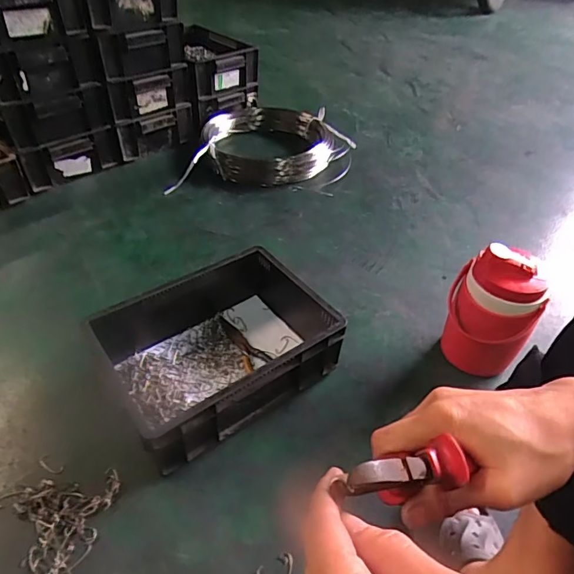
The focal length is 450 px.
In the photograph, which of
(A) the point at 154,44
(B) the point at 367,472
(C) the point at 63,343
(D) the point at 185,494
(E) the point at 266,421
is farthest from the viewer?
(A) the point at 154,44

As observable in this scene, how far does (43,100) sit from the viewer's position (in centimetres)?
104.5

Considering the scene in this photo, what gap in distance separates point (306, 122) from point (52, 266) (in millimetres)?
862

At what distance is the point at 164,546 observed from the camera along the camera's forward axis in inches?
21.76

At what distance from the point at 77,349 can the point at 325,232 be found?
0.584 m

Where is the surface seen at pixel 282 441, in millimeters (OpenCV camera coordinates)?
(-7, 231, 667)

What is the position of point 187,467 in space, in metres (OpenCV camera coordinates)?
(-0.137, 0.250, 0.619)

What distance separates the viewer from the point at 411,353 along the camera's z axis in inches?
31.61

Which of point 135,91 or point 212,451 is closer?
point 212,451

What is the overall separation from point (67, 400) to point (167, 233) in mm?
430

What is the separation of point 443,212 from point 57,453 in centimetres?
97.6

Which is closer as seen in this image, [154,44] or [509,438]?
[509,438]

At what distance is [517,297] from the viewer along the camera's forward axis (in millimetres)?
644

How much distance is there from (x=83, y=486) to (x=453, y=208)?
1.005 meters

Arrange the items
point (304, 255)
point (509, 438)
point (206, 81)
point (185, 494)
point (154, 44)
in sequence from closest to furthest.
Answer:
point (509, 438) → point (185, 494) → point (304, 255) → point (154, 44) → point (206, 81)

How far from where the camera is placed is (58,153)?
1.121 m

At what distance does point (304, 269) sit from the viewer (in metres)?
0.952

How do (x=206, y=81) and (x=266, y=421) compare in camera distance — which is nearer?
(x=266, y=421)

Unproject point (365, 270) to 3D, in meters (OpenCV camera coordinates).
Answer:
(0.169, -0.035, 0.965)

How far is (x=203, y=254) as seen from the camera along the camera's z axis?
99.4cm

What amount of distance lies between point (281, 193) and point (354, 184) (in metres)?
0.199

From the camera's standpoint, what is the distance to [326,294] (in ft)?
2.931

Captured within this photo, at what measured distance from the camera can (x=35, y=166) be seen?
3.569ft
